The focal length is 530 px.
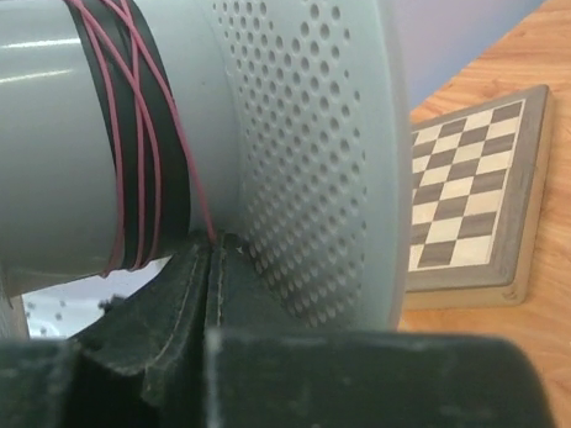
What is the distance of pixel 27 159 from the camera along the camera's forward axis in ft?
0.37

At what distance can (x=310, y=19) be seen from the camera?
0.10m

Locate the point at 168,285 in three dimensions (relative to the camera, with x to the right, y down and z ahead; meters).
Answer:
(-0.023, 0.014, 0.101)

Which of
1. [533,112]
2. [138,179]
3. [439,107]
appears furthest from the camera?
[439,107]

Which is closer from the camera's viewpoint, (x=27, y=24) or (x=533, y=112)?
(x=27, y=24)

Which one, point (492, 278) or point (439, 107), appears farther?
point (439, 107)

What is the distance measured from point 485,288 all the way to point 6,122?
0.39m

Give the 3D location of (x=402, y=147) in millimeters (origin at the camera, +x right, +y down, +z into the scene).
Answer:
(19, -11, 90)

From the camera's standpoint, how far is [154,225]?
0.437ft

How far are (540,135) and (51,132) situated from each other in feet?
1.70

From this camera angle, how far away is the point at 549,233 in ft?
1.52

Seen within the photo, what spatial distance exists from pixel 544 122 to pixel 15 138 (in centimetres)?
54.5

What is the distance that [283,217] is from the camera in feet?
0.41

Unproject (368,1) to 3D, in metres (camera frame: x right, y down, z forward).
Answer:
(0.013, -0.034, 0.084)

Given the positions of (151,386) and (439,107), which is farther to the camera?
(439,107)

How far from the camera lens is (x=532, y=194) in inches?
19.05

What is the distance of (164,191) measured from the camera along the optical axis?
131 mm

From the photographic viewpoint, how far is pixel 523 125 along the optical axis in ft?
1.83

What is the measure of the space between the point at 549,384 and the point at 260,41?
34.4 cm

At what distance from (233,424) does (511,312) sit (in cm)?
43.8

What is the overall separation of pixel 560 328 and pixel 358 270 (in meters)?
0.35

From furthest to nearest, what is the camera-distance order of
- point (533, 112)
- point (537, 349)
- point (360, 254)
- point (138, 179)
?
1. point (533, 112)
2. point (537, 349)
3. point (138, 179)
4. point (360, 254)

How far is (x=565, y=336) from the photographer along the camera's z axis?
1.274 feet
